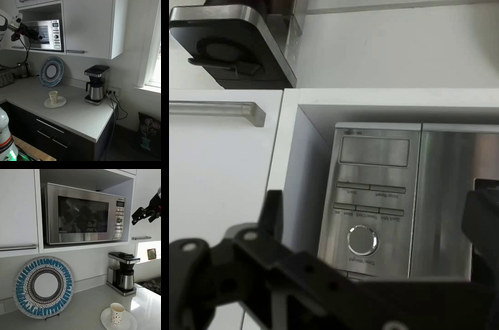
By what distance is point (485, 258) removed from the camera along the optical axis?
0.480ft

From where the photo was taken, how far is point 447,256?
0.996 ft

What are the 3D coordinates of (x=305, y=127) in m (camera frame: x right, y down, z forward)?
(-0.033, -0.043, 0.390)

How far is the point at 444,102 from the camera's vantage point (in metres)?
0.330

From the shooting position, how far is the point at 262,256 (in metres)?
0.103

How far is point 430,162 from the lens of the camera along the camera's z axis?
32.7 cm

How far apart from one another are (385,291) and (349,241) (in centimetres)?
22.2

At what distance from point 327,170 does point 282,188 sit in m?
0.159

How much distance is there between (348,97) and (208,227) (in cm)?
20.2

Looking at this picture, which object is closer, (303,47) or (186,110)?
(186,110)

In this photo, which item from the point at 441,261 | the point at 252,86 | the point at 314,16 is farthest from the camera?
the point at 314,16

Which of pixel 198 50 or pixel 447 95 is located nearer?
pixel 447 95

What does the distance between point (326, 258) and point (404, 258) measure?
73 millimetres

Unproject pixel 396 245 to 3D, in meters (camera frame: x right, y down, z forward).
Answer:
(0.057, 0.074, 0.315)

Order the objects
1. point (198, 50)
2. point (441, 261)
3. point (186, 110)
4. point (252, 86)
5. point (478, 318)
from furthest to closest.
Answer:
1. point (252, 86)
2. point (198, 50)
3. point (186, 110)
4. point (441, 261)
5. point (478, 318)

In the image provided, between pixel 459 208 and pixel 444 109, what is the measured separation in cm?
9.5

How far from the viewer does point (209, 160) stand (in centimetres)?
36.9

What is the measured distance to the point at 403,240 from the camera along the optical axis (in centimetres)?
31.4

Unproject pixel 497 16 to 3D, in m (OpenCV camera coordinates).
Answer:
(0.321, -0.295, 0.692)

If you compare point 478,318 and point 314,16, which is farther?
point 314,16

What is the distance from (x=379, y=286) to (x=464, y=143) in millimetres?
261

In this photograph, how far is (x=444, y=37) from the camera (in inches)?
27.57

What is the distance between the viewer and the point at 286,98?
1.206 feet
